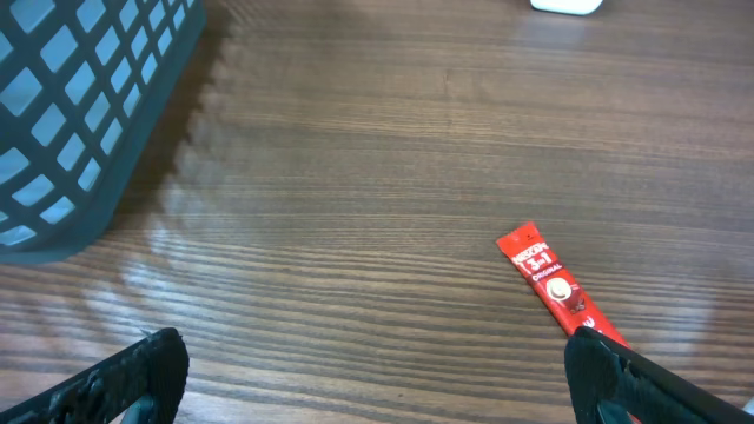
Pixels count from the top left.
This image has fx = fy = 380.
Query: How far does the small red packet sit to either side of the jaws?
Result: My estimate is 0.134 m right.
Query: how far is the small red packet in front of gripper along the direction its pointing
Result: 0.136 m ahead.
